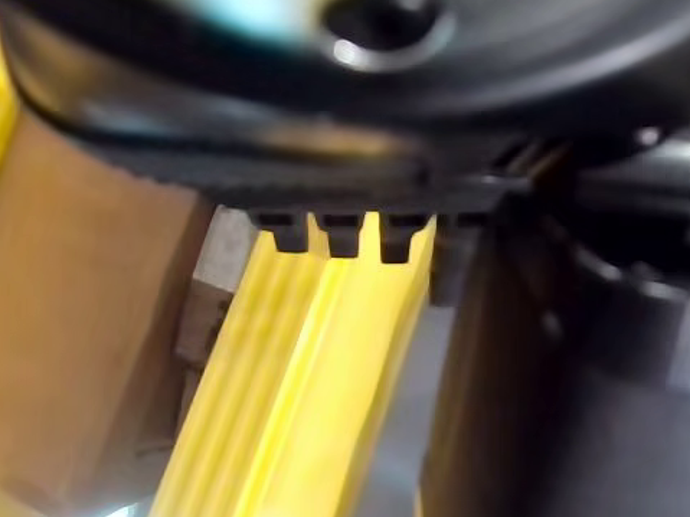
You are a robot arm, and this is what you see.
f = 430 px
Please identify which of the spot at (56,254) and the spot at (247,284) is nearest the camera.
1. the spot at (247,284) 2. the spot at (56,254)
1. the spot at (247,284)
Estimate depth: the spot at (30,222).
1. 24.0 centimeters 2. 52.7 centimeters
2. 52.7 centimeters
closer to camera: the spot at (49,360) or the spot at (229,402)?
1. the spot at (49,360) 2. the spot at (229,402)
2. the spot at (229,402)
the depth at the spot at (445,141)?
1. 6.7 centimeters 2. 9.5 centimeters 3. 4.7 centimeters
3. 4.7 centimeters
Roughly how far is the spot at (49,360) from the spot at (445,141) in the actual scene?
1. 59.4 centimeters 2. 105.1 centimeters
1. 59.4 centimeters
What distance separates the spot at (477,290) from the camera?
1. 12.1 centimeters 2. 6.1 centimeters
2. 6.1 centimeters
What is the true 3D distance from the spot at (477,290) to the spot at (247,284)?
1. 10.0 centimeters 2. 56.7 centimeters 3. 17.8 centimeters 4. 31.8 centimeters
3. 17.8 centimeters
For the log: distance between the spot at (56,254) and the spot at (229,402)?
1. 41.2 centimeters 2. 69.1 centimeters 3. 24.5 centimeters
1. 41.2 centimeters
